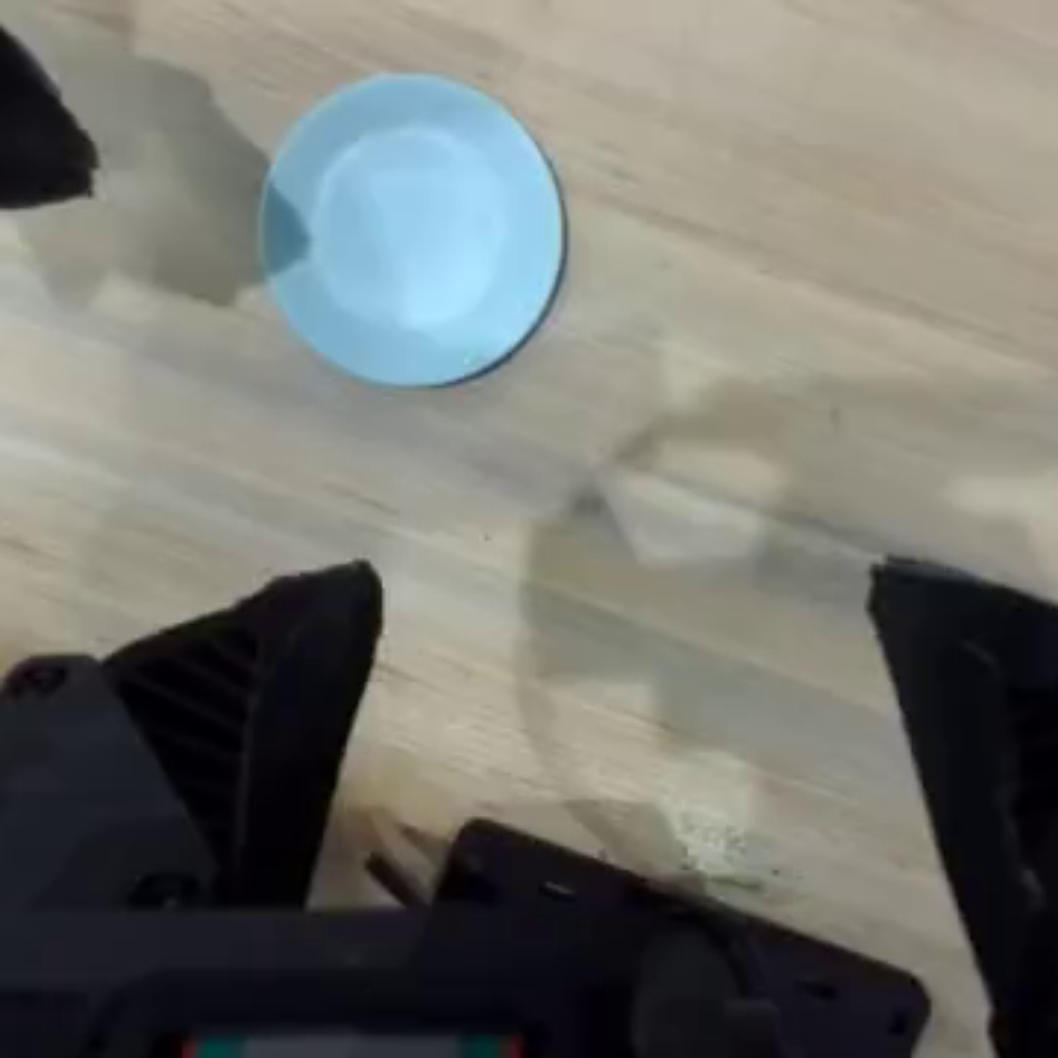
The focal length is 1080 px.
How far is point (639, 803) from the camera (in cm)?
43.3
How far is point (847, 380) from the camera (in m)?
0.409
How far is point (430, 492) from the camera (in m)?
0.422
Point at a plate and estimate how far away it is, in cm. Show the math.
Position in the image: (412, 221)
Endpoints: (412, 74), (412, 383)
Apparent size = 383 - 74 = 309 px
True size ≈ 11.4 cm
Distance = focal length * true size / apparent size = 1080 * 11.4 / 309 = 39.8 cm
